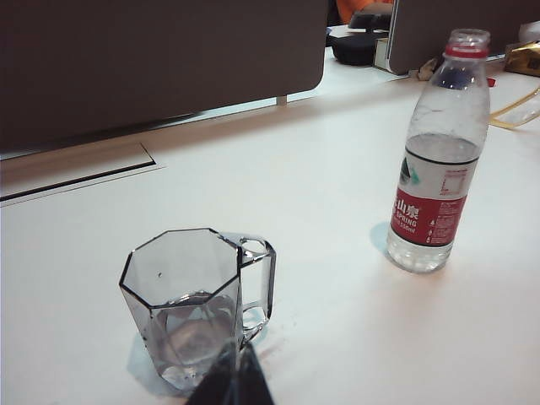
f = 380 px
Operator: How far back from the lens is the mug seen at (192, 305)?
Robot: 8.9 inches
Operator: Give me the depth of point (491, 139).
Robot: 26.6 inches
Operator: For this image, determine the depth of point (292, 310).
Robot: 13.9 inches
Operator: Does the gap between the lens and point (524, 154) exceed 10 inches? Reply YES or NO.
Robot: YES
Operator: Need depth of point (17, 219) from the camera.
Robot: 18.8 inches
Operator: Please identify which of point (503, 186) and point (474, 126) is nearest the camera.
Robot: point (474, 126)
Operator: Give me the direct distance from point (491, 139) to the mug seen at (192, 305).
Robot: 25.3 inches
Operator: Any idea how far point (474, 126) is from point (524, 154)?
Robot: 15.5 inches
